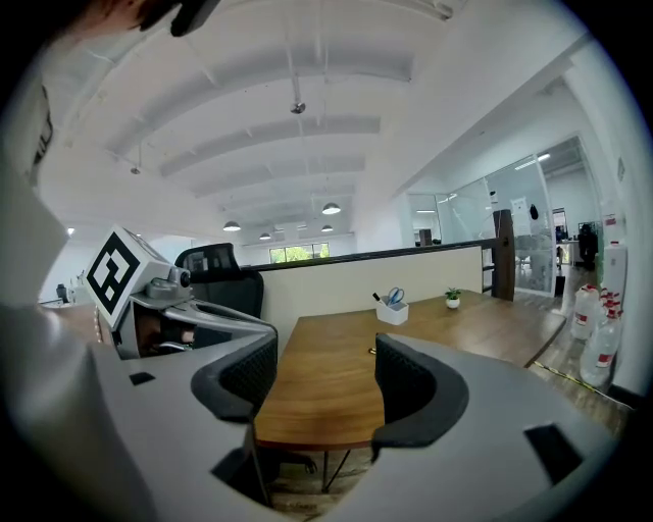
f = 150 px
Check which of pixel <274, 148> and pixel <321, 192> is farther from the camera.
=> pixel <321, 192>
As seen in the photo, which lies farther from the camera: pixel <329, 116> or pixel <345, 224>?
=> pixel <345, 224>
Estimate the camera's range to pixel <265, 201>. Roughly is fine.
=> 5.1 m
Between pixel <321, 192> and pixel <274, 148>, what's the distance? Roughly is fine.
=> 2.4 m
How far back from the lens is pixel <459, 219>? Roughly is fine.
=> 3.0 m
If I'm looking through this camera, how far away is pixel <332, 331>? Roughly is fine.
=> 0.6 m
